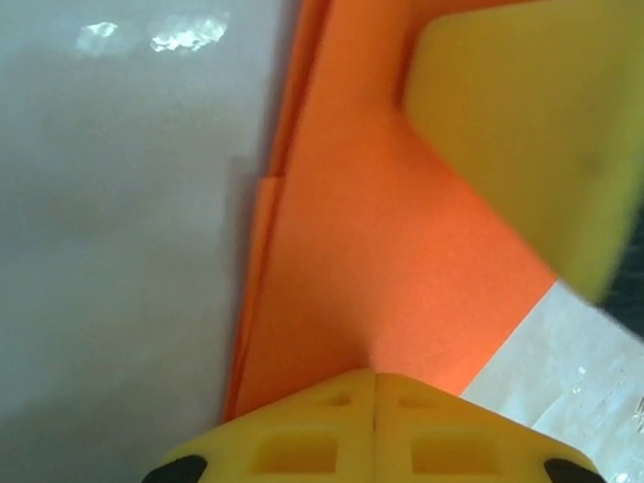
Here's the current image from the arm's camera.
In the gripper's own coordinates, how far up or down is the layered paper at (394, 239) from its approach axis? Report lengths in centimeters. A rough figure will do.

3 up

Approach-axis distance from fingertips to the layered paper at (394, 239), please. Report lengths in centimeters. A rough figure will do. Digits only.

1

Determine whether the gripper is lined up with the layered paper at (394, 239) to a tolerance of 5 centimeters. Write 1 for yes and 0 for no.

1

